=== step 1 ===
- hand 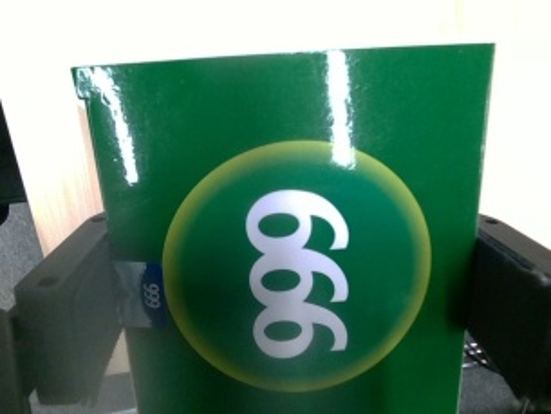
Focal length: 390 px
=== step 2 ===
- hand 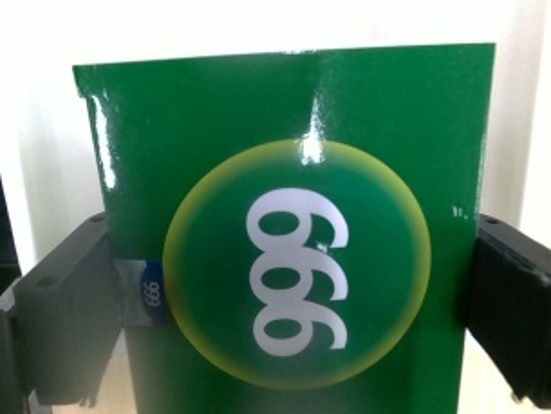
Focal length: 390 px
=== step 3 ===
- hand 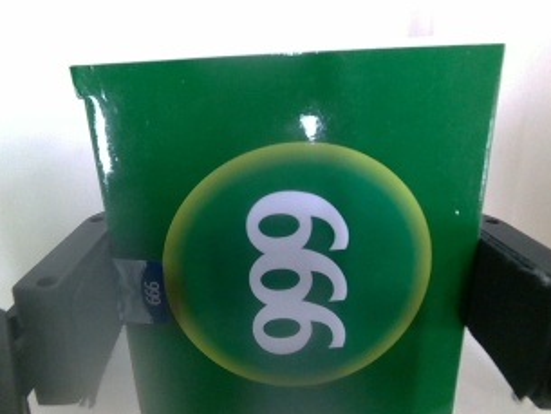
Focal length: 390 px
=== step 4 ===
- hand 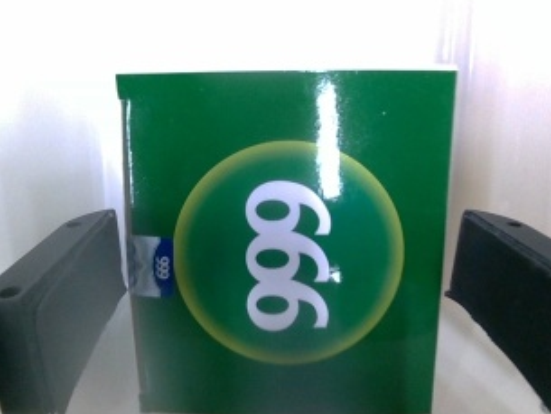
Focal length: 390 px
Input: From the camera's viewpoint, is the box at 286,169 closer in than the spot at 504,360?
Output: yes
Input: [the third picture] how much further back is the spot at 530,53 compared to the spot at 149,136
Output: 0.108 metres more distance.
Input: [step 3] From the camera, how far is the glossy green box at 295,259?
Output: 0.076 metres.
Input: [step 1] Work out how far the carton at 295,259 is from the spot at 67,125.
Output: 0.278 metres or so.
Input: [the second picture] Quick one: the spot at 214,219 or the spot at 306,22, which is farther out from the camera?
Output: Looks like the spot at 306,22.
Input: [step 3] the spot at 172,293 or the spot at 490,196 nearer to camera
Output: It's the spot at 172,293.
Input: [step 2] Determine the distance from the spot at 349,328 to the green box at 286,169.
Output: About 0.035 metres apart.
